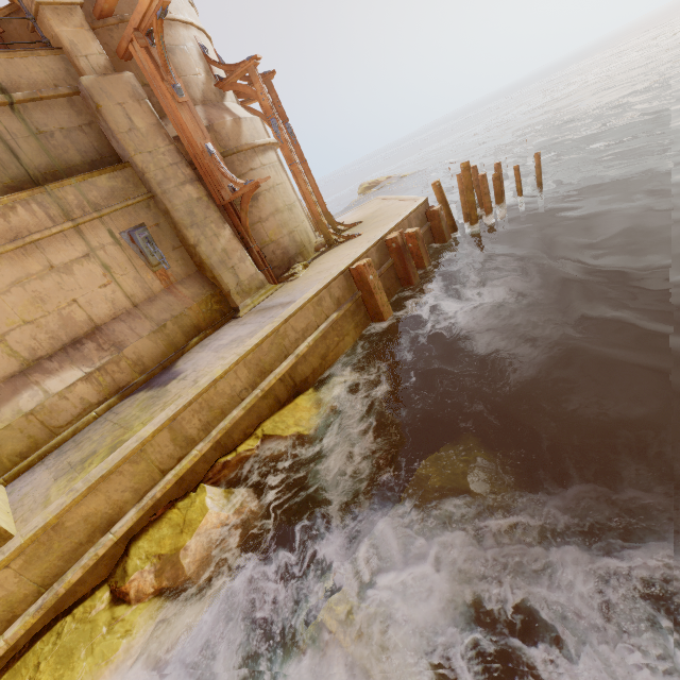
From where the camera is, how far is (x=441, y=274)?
1130 cm

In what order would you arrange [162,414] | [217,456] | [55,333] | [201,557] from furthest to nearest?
1. [55,333]
2. [217,456]
3. [162,414]
4. [201,557]

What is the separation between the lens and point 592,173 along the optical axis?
1351 centimetres

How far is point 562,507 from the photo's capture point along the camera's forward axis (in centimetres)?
374

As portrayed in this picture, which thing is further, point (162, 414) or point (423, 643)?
point (162, 414)

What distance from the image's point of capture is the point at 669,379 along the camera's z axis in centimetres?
478

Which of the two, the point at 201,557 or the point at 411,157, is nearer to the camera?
the point at 201,557

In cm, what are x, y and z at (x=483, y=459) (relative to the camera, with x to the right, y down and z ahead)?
(190, 158, 449)

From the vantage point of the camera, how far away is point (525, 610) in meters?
3.03

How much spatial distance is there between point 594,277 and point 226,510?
866 centimetres

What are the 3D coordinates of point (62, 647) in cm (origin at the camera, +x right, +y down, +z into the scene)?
(-301, 333, 368)

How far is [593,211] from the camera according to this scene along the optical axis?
1048 centimetres

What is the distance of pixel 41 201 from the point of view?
606 centimetres

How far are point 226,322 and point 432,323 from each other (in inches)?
204

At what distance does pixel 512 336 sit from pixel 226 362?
566 centimetres

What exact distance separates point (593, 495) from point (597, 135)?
73.0 ft

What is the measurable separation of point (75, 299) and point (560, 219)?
43.9 feet

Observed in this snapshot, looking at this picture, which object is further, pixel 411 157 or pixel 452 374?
pixel 411 157

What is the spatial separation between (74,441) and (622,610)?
24.3ft

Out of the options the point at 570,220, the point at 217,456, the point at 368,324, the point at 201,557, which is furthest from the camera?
the point at 570,220

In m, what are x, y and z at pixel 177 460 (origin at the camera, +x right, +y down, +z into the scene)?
(-2.35, 1.75, 4.94)

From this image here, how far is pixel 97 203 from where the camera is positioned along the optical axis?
6.67 meters

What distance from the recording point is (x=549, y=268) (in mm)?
8742
